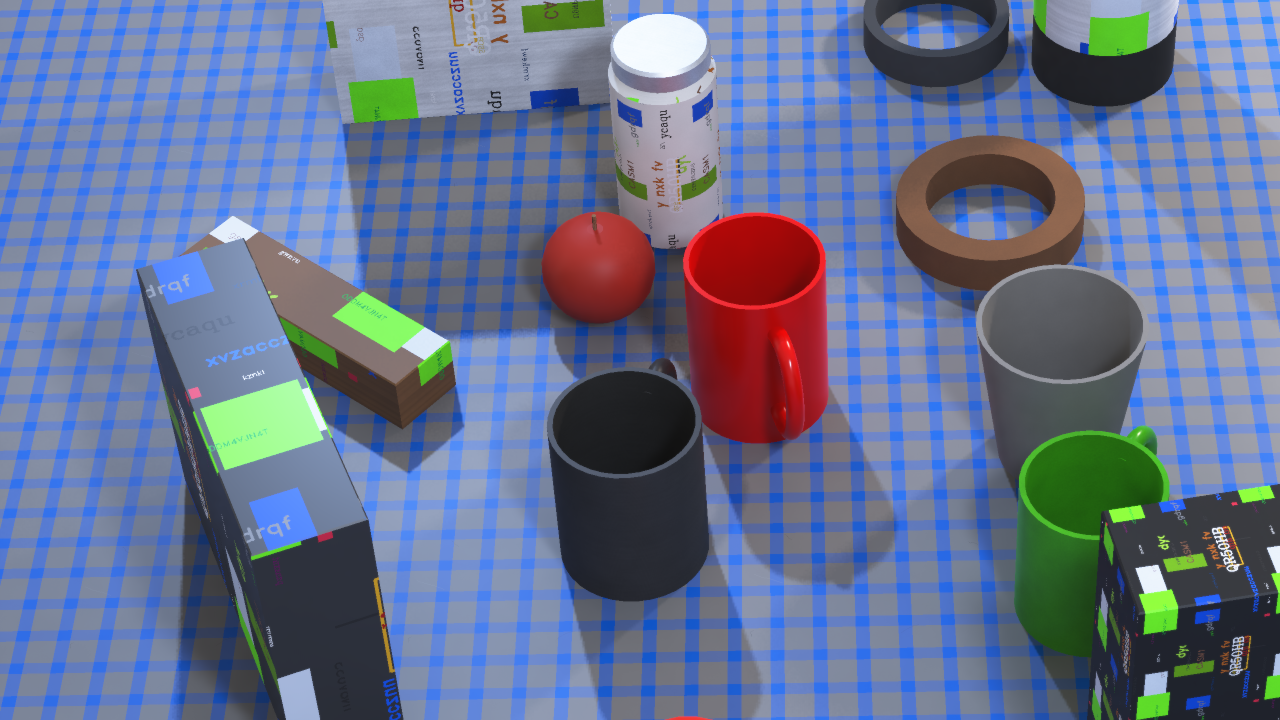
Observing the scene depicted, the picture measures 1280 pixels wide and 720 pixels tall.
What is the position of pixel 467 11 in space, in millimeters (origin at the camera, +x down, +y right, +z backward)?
(-211, -105, -1891)

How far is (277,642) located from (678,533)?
23.1 centimetres

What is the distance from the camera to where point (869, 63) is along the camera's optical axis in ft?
6.436

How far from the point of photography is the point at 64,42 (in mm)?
2024

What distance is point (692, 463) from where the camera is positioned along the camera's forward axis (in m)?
1.609

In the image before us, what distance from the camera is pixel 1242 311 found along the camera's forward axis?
1.785 meters

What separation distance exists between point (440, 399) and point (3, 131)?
0.383 m

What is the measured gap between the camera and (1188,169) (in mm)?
1874

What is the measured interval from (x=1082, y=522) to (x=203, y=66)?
26.77 inches

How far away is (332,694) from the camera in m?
1.560

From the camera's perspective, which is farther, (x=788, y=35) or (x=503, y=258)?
(x=788, y=35)

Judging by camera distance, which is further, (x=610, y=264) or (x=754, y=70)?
(x=754, y=70)

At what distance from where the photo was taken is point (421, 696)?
161.7 cm

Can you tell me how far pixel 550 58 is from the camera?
1920 millimetres

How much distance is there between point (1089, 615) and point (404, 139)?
577mm

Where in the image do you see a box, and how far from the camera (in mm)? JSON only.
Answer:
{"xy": [270, 489], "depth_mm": 1503}

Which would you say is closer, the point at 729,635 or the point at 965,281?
the point at 729,635

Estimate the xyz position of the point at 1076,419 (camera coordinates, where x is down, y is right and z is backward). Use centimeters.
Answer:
(3.1, 23.0, -164.2)
